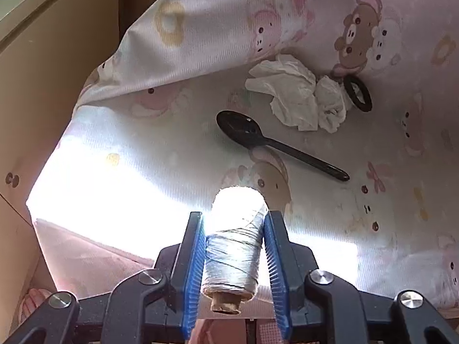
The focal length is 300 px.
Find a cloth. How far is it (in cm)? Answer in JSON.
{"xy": [306, 105], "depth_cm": 25.8}
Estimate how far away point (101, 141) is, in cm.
20.7
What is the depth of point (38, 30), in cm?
32.0
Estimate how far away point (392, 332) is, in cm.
6.0
